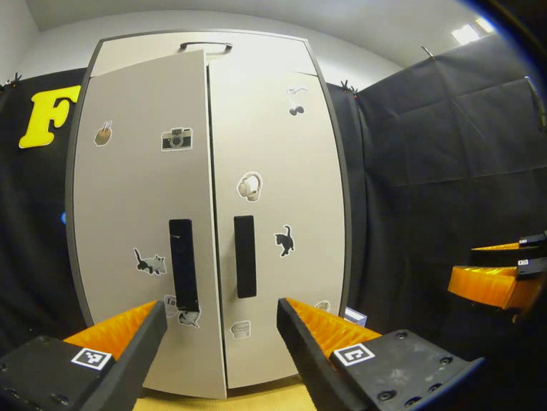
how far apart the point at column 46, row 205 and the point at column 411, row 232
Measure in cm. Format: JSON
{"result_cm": 155.6}

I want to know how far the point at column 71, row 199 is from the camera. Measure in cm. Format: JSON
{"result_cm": 26.7}

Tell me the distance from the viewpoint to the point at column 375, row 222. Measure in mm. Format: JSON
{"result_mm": 1189}

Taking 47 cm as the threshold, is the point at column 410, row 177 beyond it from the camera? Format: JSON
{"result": true}

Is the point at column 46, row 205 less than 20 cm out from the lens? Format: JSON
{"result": false}

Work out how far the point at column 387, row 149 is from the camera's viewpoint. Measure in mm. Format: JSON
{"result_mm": 1128}

